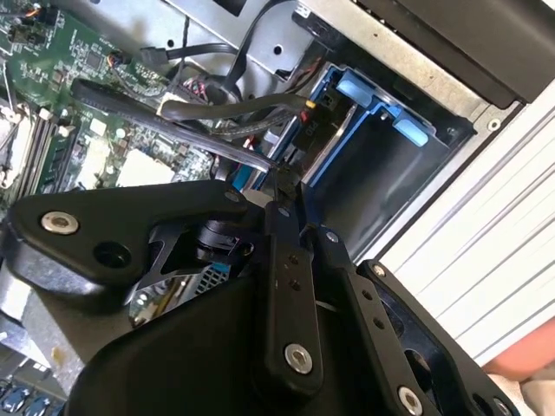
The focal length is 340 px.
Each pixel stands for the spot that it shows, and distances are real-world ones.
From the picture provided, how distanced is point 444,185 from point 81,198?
143mm

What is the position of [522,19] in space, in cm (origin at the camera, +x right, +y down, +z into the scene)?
(9.0, -6.9, 12.4)

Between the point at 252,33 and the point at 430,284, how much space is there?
312mm

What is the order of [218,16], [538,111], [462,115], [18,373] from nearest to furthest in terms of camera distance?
1. [462,115]
2. [218,16]
3. [538,111]
4. [18,373]

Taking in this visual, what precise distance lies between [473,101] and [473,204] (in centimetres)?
22.5

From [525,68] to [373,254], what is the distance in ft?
0.33

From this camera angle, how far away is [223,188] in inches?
4.39

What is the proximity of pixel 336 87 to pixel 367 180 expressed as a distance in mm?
101

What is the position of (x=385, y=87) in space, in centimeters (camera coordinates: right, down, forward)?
(4.9, -5.4, 15.4)

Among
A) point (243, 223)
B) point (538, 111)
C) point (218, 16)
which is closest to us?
point (243, 223)

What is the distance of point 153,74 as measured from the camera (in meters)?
0.29

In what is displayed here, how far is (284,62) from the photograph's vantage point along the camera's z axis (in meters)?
0.20

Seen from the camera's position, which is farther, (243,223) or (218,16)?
(218,16)

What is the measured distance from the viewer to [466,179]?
1.049 feet

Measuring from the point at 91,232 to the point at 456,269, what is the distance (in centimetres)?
37.4

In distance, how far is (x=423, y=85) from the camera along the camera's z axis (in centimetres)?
13.7

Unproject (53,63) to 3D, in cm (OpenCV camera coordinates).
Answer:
(-19.5, -12.5, 29.6)

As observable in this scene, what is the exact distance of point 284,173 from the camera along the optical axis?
5.85 inches

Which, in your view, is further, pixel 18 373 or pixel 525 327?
pixel 525 327

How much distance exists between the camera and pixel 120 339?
61 mm

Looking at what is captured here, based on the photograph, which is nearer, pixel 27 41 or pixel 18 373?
pixel 27 41

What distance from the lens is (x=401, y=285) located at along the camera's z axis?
0.365 ft

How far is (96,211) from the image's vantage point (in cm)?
7.7
